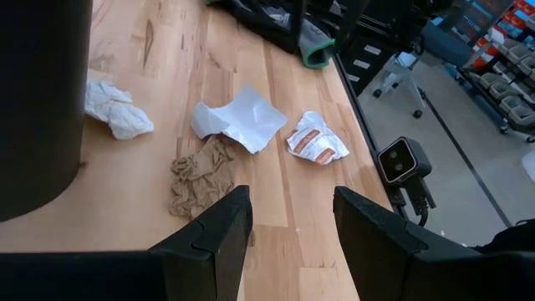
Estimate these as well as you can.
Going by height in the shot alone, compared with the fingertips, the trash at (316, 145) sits higher.
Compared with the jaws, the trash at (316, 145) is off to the right.
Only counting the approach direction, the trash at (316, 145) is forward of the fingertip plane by 8 inches.
